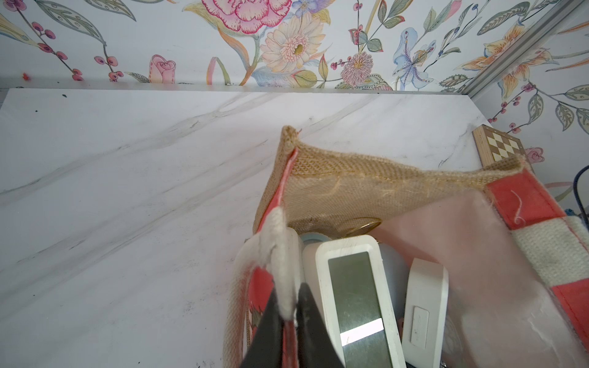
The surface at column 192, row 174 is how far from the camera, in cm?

About 33.4 centimeters.

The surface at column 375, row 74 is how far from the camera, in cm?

About 55.7 centimeters.

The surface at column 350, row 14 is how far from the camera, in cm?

About 41.3 centimeters.

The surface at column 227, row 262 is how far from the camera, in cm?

About 29.0 centimeters.

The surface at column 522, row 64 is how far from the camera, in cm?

About 59.0 centimeters.

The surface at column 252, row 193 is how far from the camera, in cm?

About 34.4 centimeters.

